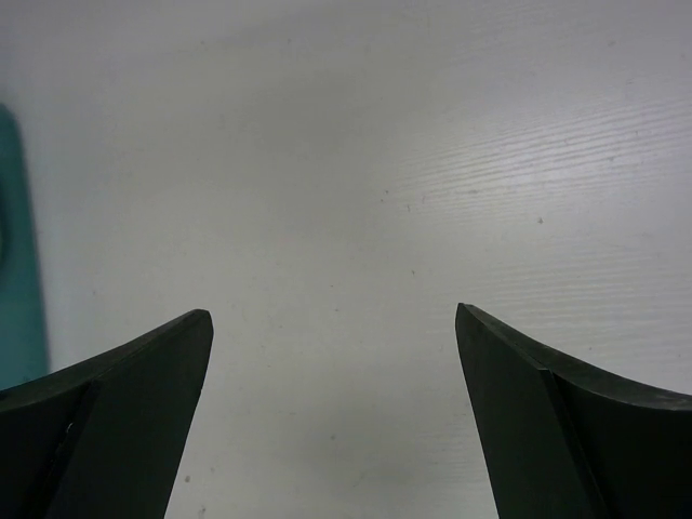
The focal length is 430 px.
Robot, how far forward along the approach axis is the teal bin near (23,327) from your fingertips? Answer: Close to 10.7 cm.
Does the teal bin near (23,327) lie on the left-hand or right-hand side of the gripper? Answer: Confirmed: left.
